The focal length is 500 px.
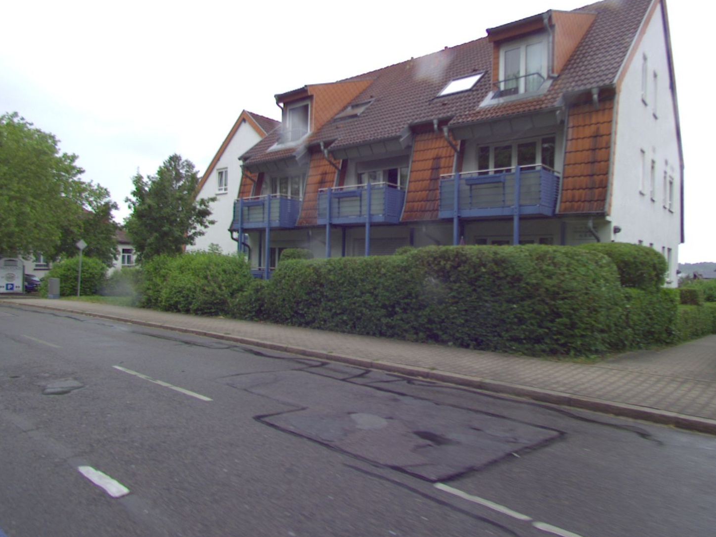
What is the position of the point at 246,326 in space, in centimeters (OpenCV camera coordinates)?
(-317, 161, 1412)

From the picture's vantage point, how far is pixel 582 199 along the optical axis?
1232 centimetres

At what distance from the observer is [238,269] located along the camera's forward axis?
55.4 ft

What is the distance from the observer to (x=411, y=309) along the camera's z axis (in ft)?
35.4

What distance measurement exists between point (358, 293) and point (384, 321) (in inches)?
42.3

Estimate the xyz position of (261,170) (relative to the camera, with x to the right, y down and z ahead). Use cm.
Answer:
(-393, -390, 2019)

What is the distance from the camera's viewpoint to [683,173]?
69.9 ft

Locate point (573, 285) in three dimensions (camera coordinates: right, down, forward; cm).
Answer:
(371, 28, 857)

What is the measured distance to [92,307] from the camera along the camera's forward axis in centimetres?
2273

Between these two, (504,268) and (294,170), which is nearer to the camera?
(504,268)

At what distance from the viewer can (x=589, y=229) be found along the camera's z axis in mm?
12037

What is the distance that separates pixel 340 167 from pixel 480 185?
666 centimetres

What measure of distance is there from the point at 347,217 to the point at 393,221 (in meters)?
1.56

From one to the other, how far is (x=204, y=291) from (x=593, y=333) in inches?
487

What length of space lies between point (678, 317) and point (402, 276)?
6875 mm

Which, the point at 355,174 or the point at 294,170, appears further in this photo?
the point at 294,170

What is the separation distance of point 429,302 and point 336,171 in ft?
30.0

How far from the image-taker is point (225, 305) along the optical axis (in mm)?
16416

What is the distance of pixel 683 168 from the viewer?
21.3 m

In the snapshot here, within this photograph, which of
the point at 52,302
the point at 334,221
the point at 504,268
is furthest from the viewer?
the point at 52,302

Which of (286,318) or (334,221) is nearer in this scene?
(286,318)

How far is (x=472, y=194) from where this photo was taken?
15119 mm

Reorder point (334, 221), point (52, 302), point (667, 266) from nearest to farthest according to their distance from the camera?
point (667, 266) → point (334, 221) → point (52, 302)
